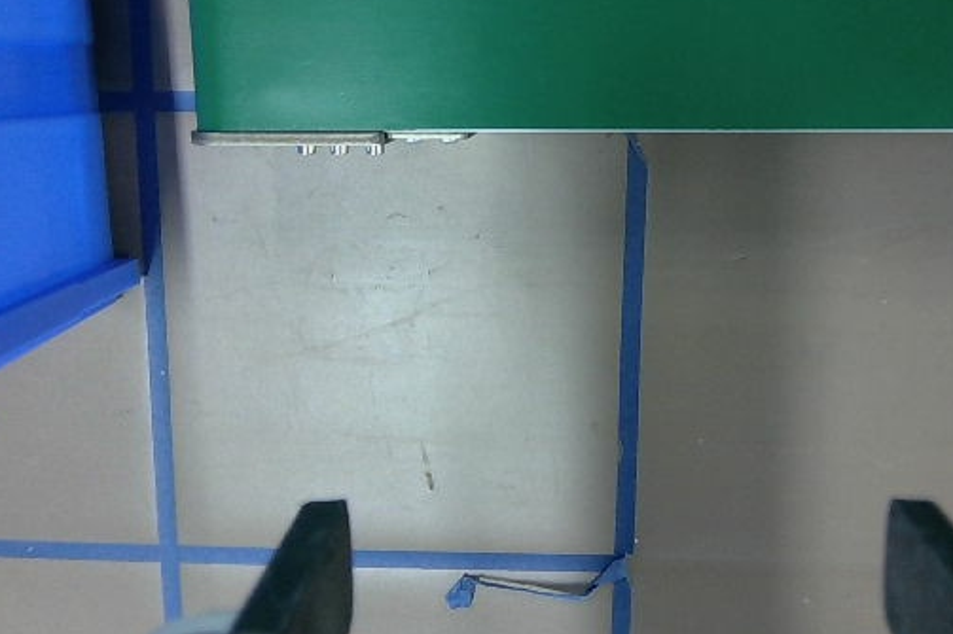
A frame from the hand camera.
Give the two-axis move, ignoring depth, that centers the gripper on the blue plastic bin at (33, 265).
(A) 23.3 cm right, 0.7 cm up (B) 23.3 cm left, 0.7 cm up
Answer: (B)
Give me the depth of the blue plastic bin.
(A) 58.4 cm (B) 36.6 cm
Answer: (B)
